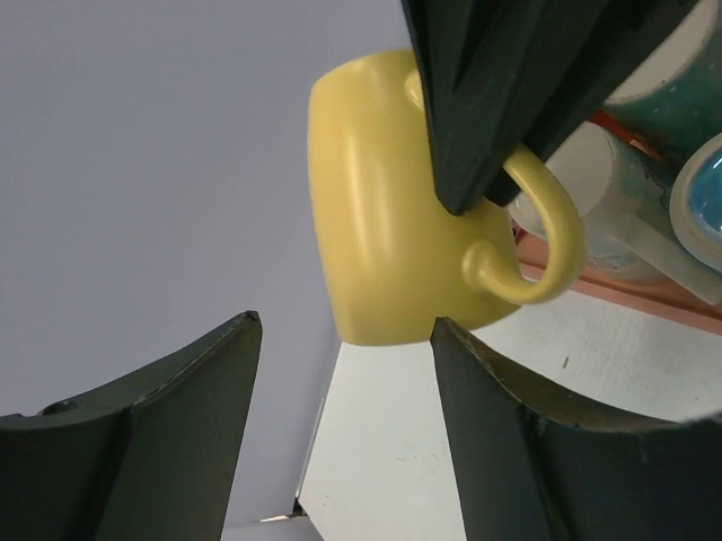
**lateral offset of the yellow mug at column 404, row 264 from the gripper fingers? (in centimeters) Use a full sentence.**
In the left-right direction, the yellow mug at column 404, row 264 is displaced from the claw by 2.0 centimeters right.

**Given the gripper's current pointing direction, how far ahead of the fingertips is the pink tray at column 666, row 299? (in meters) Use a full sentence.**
Moving straight along its axis, the tool tip reaches the level of the pink tray at column 666, row 299 after 0.120 meters.

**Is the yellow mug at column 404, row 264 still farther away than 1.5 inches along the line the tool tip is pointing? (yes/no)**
No.

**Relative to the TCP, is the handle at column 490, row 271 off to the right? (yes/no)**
Yes.

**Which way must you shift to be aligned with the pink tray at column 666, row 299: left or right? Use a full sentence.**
With the gripper as reference, the pink tray at column 666, row 299 sits to the right.

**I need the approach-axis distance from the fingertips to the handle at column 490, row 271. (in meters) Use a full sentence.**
Moving straight along its axis, the tool tip reaches the level of the handle at column 490, row 271 after 0.013 meters.

